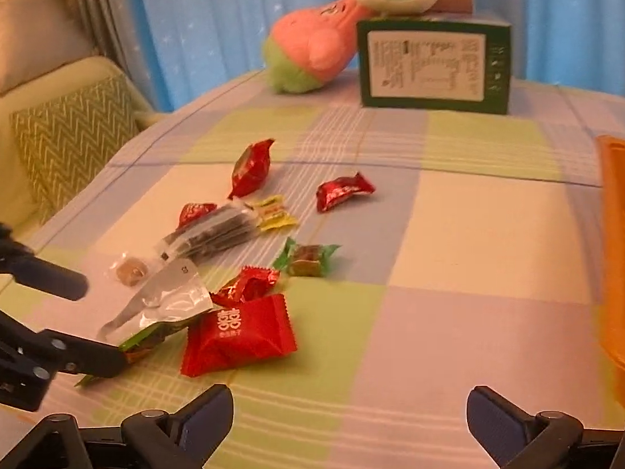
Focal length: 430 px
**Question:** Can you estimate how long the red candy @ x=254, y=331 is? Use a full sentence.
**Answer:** The longest visible dimension of the red candy @ x=254, y=331 is 6.4 cm.

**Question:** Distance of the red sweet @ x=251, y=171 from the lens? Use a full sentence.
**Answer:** The red sweet @ x=251, y=171 sits 38.3 cm from the camera.

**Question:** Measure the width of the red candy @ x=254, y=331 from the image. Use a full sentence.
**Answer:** To fit around the red candy @ x=254, y=331, the fingers should spread 3.4 cm.

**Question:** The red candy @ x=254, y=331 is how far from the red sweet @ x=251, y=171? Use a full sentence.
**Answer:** distance from the red sweet @ x=251, y=171 to the red candy @ x=254, y=331 is roughly 19.9 cm

